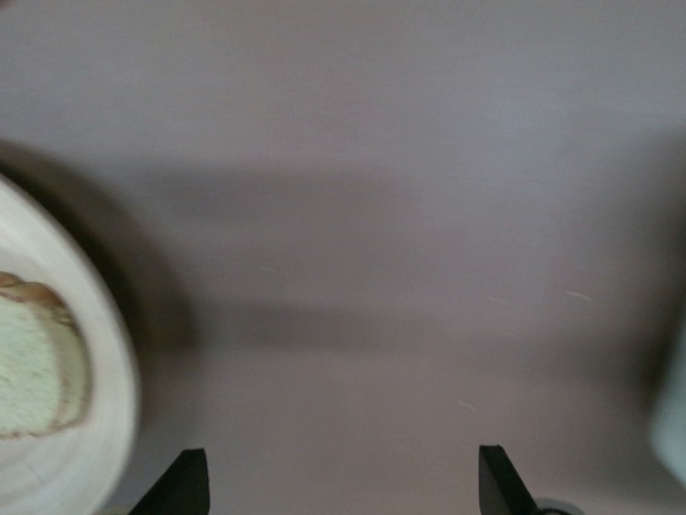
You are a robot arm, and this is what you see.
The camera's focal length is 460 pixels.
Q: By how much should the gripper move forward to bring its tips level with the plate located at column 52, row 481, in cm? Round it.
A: 15cm
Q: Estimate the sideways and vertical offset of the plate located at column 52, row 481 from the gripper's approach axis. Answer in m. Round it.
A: left: 0.21m, then down: 0.09m
